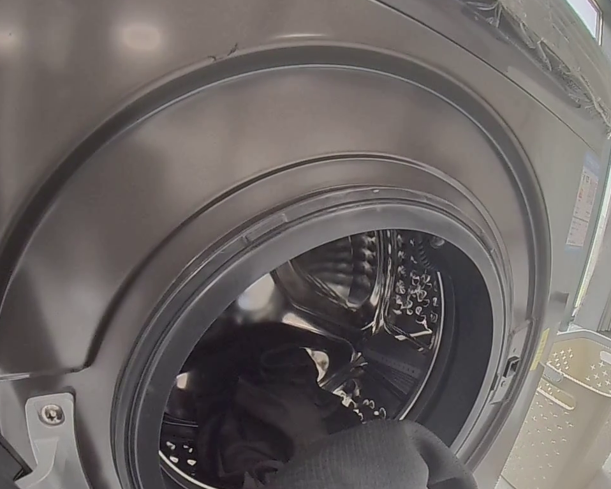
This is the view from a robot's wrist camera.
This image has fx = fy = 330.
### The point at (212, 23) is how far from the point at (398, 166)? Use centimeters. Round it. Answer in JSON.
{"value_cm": 11}

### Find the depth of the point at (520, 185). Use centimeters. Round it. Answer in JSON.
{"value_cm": 22}

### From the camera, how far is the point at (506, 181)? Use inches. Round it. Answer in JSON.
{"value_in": 8}

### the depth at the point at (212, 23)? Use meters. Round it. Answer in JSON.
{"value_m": 0.12}

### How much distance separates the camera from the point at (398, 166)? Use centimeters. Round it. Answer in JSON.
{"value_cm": 18}

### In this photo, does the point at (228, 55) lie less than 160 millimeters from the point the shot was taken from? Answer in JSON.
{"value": true}

